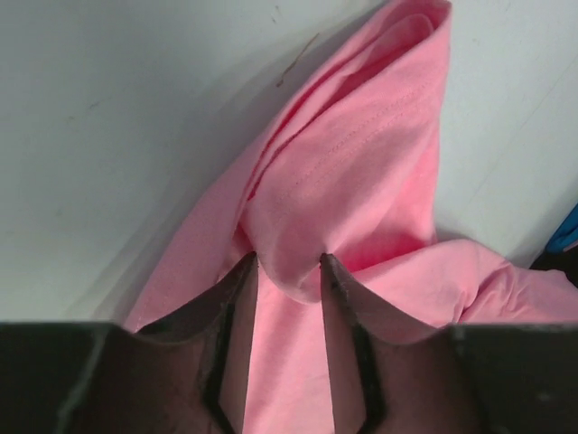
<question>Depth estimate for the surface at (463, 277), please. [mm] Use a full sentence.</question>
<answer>From the lens, the surface at (463, 277) is about 319 millimeters away.</answer>
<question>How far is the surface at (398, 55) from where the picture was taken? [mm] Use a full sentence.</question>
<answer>The camera is separated from the surface at (398, 55) by 143 millimeters.</answer>
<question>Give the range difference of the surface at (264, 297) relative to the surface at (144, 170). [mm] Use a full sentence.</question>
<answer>From the viewpoint, the surface at (264, 297) is farther than the surface at (144, 170) by approximately 60 millimeters.</answer>
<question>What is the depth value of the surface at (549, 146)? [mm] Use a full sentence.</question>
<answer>Measured from the camera, the surface at (549, 146) is 320 millimeters away.</answer>
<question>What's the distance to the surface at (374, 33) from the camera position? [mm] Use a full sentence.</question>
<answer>The distance between the lens and the surface at (374, 33) is 138 millimeters.</answer>
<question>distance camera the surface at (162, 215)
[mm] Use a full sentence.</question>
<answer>The range from the camera to the surface at (162, 215) is 129 millimeters.</answer>
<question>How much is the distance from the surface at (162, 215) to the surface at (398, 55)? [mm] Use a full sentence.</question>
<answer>The actual distance between the surface at (162, 215) and the surface at (398, 55) is close to 113 millimeters.</answer>
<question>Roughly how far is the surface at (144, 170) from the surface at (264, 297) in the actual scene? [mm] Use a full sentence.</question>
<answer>distance from the surface at (144, 170) to the surface at (264, 297) is roughly 89 millimeters</answer>
